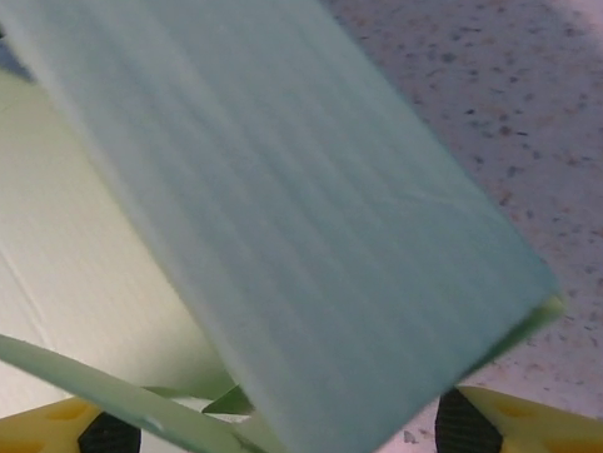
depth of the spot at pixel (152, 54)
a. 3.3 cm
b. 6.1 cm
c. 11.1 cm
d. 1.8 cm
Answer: b
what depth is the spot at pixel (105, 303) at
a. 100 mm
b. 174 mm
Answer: b
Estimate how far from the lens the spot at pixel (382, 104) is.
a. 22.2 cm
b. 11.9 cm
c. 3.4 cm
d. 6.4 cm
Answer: d
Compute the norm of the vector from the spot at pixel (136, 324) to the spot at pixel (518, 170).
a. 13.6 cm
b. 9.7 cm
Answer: a
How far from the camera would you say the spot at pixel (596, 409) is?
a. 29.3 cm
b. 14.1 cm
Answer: b
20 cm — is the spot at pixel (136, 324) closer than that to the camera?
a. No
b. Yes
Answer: b
